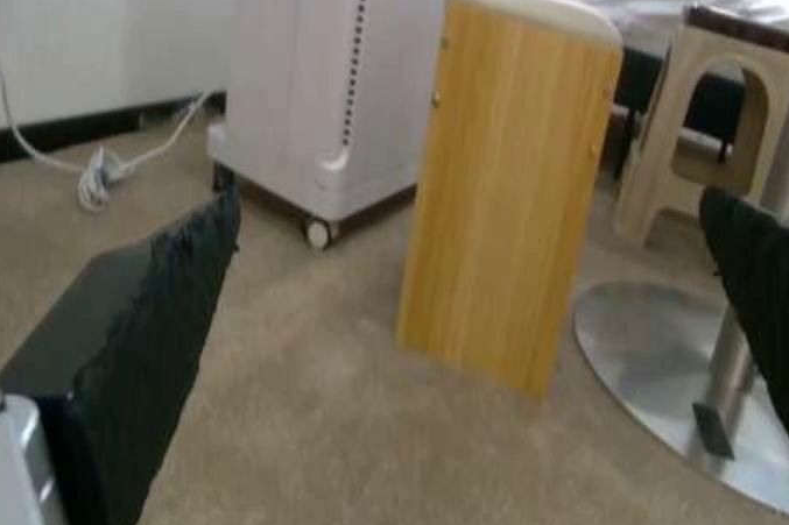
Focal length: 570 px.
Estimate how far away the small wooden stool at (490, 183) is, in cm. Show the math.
Physical size ~ 23.9 cm
Edges: (420, 169), (591, 204)
Size in the image = sqrt((591 - 420)**2 + (204 - 169)**2) = 175 px
Distance = focal length * physical size / size in the image = 570 * 23.9 / 175 = 77.8 cm
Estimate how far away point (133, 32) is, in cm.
121.2
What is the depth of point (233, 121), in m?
1.090
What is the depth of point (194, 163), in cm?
122.4
